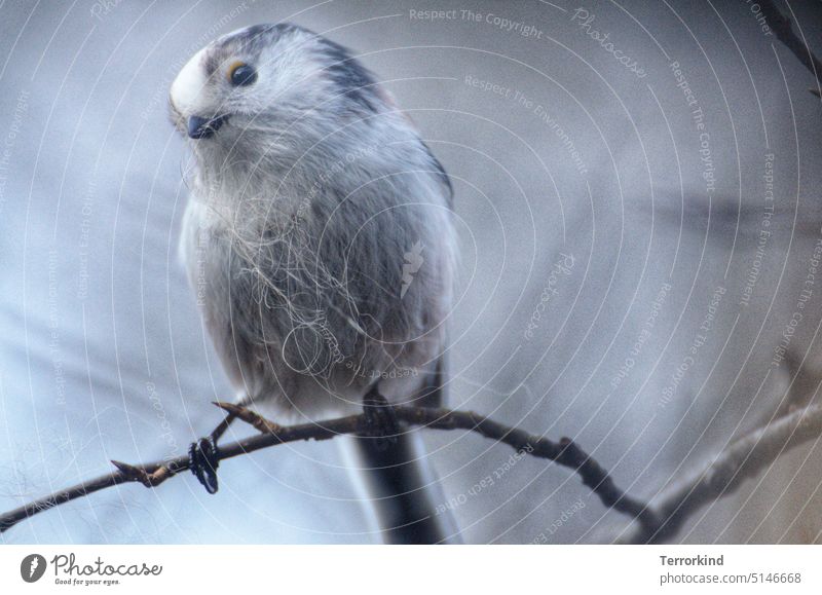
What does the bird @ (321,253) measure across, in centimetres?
4.8
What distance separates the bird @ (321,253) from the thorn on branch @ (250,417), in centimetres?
3.2
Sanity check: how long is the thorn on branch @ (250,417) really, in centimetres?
1.3
